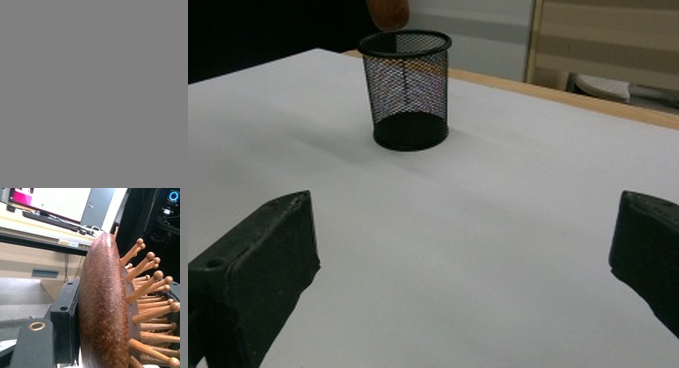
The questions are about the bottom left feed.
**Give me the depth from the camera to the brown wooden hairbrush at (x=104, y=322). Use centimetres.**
Its depth is about 6.9 centimetres.

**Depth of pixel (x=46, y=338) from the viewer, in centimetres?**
About 6.6 centimetres from the camera.

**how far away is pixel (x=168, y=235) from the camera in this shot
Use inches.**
It's about 53.8 inches away.

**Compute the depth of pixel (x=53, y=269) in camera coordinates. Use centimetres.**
The depth is 153.4 centimetres.

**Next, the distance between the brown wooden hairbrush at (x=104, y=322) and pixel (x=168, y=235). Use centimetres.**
145.5 centimetres or so.

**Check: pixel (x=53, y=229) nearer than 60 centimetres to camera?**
Nope

